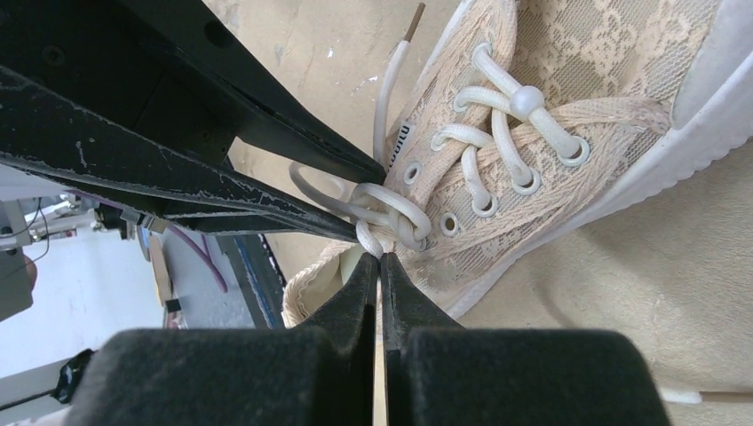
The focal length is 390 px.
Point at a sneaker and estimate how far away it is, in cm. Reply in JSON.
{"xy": [560, 120], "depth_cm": 11.0}
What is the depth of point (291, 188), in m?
0.36
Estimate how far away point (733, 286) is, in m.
0.13
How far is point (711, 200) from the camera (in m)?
0.13
